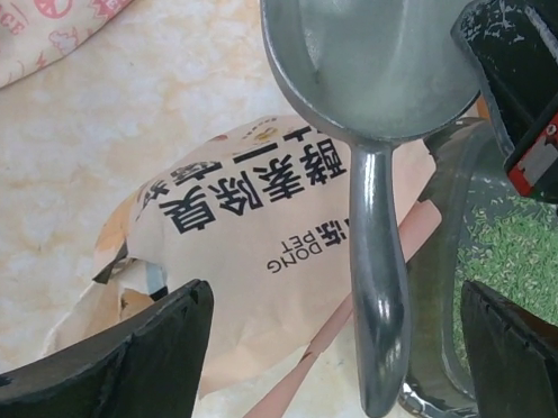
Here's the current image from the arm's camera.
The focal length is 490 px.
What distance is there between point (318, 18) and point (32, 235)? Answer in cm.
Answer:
Close to 34.6 centimetres.
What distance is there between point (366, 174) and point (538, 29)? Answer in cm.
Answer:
Close to 6.6 centimetres.
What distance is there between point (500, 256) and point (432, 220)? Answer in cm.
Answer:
Close to 20.9 centimetres.
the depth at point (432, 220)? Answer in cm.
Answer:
Point (432, 220) sits about 28.1 centimetres away.
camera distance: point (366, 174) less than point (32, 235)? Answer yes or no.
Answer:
yes
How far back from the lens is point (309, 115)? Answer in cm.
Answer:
I'd estimate 16.5 centimetres.
